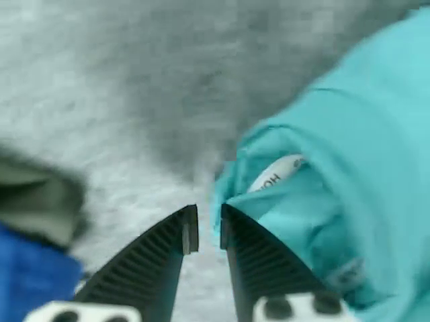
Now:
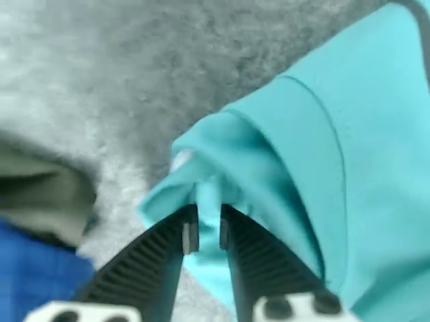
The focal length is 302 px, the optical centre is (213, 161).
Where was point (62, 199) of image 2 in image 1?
[52, 205]
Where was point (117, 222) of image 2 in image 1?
[105, 226]
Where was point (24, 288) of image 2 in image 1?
[18, 285]
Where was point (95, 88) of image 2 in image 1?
[77, 105]
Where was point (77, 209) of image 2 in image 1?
[65, 214]
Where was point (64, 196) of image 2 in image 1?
[54, 202]
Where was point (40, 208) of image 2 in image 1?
[32, 213]
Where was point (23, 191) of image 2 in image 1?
[17, 199]
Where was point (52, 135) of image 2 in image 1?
[42, 148]
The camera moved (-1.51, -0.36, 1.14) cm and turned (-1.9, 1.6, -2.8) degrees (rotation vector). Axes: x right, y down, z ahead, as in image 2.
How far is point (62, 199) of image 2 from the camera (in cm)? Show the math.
Same point in image 1: (52, 205)
Lens distortion: small
Without the rotation = (52, 205) rotated by (1.9, -1.6, 2.8) degrees = (40, 187)
Shift in x = 40 - 62 = -22 px
Pixels from centre = 40 - 213 = -173 px
Depth = (focal length * move right - pixels from centre * move ahead) / shift = (302 * (-1.51) - (-173) * 1.14) / (-22) = (-456.02 - (-197.22)) / (-22) = -258.8 / (-22) = 11.8 cm
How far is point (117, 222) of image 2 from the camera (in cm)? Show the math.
Same point in image 1: (105, 226)
Lens distortion: small
Without the rotation = (105, 226) rotated by (1.9, -1.6, 2.8) degrees = (93, 211)
Shift in x = 93 - 117 = -24 px
Pixels from centre = 93 - 213 = -120 px
Depth = (focal length * move right - pixels from centre * move ahead) / shift = (302 * (-1.51) - (-120) * 1.14) / (-24) = (-456.02 - (-136.8)) / (-24) = -319.22 / (-24) = 13.3 cm
